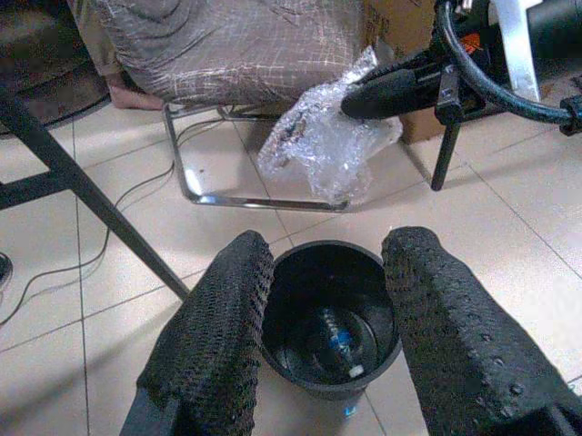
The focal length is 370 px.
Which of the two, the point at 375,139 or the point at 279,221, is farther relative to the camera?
the point at 279,221

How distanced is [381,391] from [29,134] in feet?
2.385

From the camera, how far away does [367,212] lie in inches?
37.93

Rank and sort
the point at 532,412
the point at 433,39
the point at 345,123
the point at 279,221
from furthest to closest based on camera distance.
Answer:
the point at 279,221, the point at 345,123, the point at 433,39, the point at 532,412

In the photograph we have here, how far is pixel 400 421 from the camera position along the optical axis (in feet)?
2.324

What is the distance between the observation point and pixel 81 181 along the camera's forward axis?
20.04 inches

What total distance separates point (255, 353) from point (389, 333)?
2.117 ft

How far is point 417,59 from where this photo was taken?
0.721 ft

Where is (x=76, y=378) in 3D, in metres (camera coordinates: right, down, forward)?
(-0.466, 0.350, 0.809)

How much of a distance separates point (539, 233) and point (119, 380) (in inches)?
40.22

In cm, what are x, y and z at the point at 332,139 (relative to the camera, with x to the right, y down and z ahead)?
(3.1, -5.9, 27.8)

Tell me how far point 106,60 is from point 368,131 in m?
1.197

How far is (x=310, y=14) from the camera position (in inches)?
31.09

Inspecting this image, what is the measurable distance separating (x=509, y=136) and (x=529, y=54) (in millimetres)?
1034

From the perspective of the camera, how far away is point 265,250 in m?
0.093

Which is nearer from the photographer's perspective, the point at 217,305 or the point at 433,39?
the point at 217,305

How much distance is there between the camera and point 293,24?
776 mm

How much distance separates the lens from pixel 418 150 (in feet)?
3.456

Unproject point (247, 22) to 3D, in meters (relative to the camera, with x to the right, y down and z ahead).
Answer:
(-0.094, -0.431, 0.811)

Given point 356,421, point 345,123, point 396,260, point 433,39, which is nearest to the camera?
point 396,260

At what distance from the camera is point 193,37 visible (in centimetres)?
79.8

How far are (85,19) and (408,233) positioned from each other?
1.311m

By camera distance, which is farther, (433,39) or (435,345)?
(433,39)
